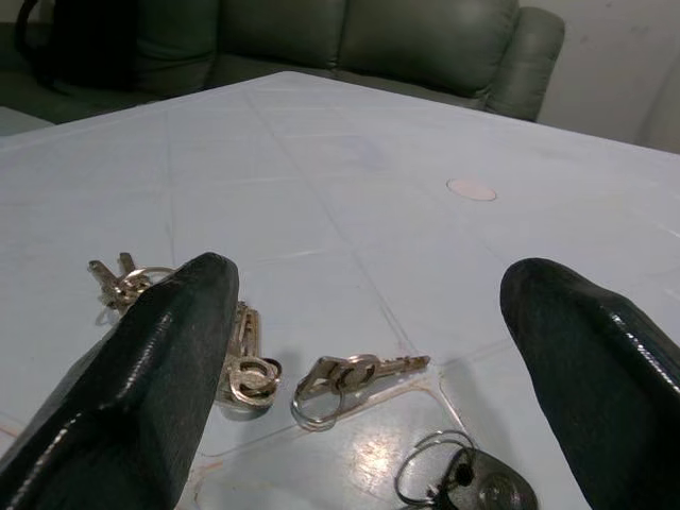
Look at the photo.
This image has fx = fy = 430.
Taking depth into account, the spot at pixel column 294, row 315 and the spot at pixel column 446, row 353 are 8.1 centimeters apart.
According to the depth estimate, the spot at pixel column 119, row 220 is 28.2 centimeters from the camera.
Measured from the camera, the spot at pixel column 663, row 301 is 29.5 centimeters away.
